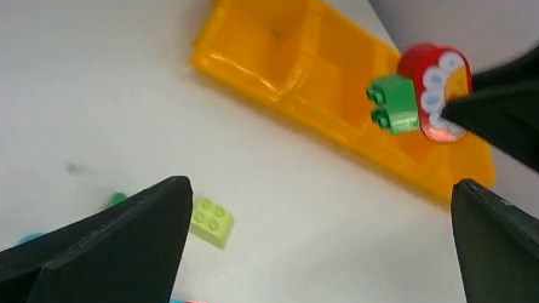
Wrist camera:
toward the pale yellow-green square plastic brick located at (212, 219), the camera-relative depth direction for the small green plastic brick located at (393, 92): farther
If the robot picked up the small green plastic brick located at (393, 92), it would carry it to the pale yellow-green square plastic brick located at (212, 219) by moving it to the left in the frame.
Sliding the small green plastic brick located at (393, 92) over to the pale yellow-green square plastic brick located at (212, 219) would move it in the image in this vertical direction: down.
